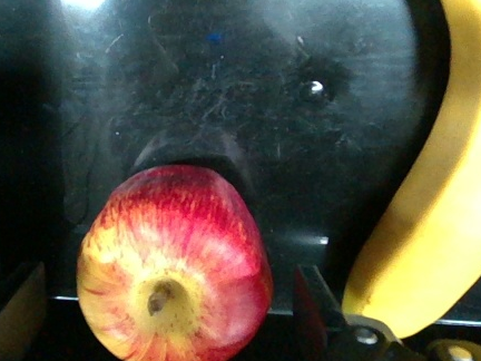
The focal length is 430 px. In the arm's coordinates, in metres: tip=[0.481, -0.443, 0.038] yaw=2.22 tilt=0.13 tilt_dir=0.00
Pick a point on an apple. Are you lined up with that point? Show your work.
Apple: at (174, 275)
Going straight down, the gripper lands at: (169, 288)
Error right in the image ≈ 0.005 m
Error up in the image ≈ 0.020 m
Image right, in the arm's axes = (cos(yaw), sin(yaw)) = (cos(2.22), sin(2.22)) = (-0.605, 0.797)
Image up, in the arm's axes = (-sin(yaw), cos(yaw)) = (-0.797, -0.605)
Move = error right * image right + error up * image up = 0.005 * (-0.605, 0.797) + 0.020 * (-0.797, -0.605) = (-0.019, -0.008) m
New position = tip + move = (0.481, -0.443) + (-0.019, -0.008) = (0.462, -0.451) m
Distance to move = sqrt((-0.019)^2 + (-0.008)^2) = 0.021 m
Lined up (within 0.02 m)? 0.021 >= 0.02, so no
